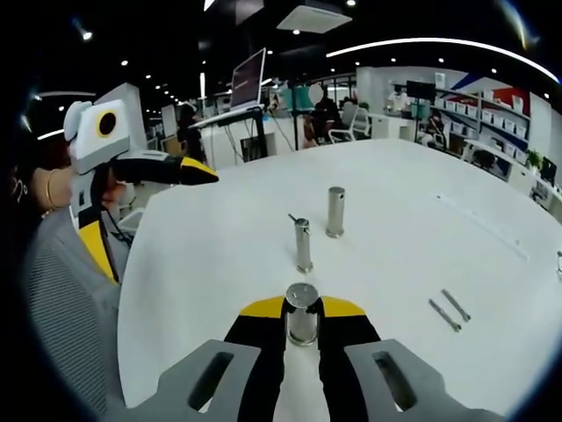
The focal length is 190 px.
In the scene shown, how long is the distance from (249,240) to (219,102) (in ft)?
16.86

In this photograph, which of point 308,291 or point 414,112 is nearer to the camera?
point 308,291

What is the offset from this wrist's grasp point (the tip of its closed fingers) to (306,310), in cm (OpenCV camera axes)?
(0.4, -0.2, -2.1)

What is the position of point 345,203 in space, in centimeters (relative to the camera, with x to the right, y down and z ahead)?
(9.1, -2.0, 31.2)

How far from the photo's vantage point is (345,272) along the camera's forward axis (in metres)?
0.19

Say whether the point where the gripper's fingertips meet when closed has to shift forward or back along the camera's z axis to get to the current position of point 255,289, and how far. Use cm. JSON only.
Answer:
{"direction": "forward", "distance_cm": 5.5}

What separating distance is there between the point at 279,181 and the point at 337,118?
2.08 m

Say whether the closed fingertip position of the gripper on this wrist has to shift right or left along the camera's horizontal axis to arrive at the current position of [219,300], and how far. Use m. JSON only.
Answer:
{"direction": "left", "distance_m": 0.080}

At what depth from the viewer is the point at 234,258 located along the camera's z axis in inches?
8.74

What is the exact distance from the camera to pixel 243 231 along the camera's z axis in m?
0.27

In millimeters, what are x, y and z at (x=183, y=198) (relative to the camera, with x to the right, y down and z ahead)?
(-261, -40, 393)

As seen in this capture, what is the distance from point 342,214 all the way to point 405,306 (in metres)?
0.13

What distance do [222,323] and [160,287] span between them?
0.11m

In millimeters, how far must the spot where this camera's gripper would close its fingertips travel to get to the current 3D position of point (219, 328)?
87

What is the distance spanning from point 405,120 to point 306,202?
12.820 ft

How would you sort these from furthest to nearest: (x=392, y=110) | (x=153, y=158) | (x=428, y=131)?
(x=392, y=110) → (x=428, y=131) → (x=153, y=158)

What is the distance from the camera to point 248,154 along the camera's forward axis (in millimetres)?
2262

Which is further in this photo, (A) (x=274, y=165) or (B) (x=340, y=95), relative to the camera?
(B) (x=340, y=95)

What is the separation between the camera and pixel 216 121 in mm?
545

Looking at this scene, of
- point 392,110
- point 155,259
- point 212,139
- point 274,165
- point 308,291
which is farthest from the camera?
point 392,110

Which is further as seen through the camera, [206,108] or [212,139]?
[206,108]

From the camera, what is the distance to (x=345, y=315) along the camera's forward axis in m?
0.08

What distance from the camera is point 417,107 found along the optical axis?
8.821 feet

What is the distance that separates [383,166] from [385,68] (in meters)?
5.89

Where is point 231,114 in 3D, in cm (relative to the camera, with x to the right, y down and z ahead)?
(-21.0, -34.4, 54.9)

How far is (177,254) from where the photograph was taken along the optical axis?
0.23 m

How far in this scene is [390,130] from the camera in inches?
111.28
